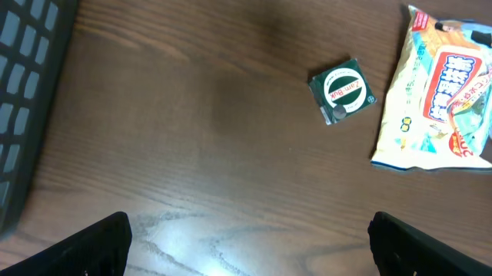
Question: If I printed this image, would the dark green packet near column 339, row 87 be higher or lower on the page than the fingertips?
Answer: In the image, the dark green packet near column 339, row 87 appears higher than the fingertips.

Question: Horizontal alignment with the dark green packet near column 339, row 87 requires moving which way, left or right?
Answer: Going by the photo, right.

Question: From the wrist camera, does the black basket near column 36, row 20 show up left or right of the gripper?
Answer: Left, no doubt.

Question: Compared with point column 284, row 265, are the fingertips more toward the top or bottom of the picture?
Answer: The fingertips are nearer the top of the picture than point column 284, row 265.

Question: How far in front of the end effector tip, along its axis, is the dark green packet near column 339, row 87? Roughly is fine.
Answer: I'd say 23cm.

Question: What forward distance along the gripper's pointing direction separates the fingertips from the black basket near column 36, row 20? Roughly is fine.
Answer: Approximately 18cm.

